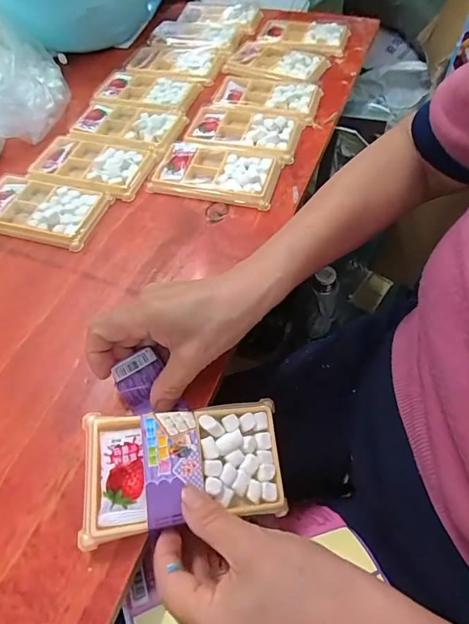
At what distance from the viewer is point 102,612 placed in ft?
0.785

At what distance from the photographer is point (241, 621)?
0.644ft

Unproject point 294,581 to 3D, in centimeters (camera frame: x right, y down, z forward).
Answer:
(3.0, 13.6, 20.6)

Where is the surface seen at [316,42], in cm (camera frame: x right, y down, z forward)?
(11.9, -39.2, 56.1)

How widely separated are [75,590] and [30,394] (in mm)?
139

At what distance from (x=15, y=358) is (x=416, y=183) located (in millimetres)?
368

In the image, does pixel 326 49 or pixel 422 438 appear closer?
pixel 422 438

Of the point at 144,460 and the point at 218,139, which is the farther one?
the point at 218,139

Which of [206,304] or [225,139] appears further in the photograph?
[225,139]

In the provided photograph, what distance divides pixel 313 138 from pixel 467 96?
0.231 meters

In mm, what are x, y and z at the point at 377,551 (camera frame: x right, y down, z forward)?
(114, 189, 321)

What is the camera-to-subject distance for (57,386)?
12.48 inches

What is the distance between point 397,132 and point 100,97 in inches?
15.48

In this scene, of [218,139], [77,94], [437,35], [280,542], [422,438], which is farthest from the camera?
[437,35]

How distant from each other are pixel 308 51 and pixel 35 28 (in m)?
0.384

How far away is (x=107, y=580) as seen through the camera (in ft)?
0.810

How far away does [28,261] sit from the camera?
0.388m

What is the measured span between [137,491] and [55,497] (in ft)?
0.206

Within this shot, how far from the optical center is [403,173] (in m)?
0.323

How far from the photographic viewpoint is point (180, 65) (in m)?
0.549

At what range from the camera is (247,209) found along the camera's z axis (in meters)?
0.411

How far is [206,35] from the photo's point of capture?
59.5 centimetres

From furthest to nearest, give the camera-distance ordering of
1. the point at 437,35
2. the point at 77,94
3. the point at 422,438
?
the point at 437,35, the point at 77,94, the point at 422,438
